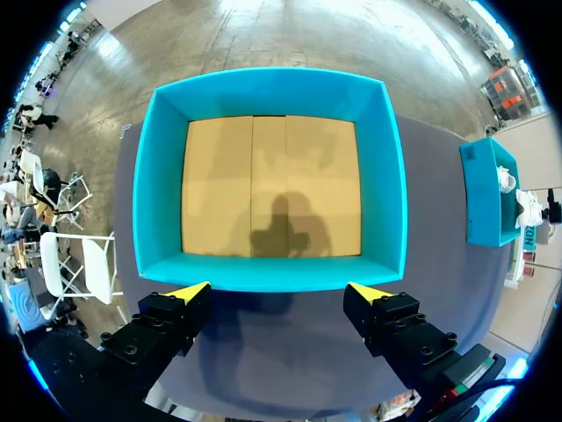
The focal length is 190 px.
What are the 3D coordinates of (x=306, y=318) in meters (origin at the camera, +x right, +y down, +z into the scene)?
(0.055, 0.215, 0.342)

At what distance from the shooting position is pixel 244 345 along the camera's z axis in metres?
0.342

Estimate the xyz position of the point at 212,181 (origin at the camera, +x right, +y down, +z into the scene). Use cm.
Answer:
(-13.0, -6.5, 33.7)

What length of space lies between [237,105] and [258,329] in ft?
1.479

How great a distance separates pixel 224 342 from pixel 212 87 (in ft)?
1.671

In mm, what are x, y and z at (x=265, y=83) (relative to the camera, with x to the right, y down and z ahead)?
(-22, -205, 238)

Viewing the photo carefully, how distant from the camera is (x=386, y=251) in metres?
0.244

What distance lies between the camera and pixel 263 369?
0.342m

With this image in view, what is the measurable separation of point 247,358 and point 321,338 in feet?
0.603

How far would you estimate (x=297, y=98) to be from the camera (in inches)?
10.86

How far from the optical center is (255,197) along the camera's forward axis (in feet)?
1.108

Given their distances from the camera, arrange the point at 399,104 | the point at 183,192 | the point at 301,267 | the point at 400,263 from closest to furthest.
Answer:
the point at 400,263, the point at 301,267, the point at 183,192, the point at 399,104

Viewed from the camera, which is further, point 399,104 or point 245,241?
point 399,104

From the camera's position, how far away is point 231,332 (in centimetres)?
34.1

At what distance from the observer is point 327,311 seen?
1.125 feet

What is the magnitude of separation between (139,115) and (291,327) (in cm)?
185.3

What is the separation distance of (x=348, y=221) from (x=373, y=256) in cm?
8.4

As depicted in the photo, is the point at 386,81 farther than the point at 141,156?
Yes

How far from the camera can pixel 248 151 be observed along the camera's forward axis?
33.7 cm

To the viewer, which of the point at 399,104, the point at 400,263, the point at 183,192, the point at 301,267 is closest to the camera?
the point at 400,263

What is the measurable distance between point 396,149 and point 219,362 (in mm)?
572

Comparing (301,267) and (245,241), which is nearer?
(301,267)

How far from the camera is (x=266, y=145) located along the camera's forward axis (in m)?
0.337
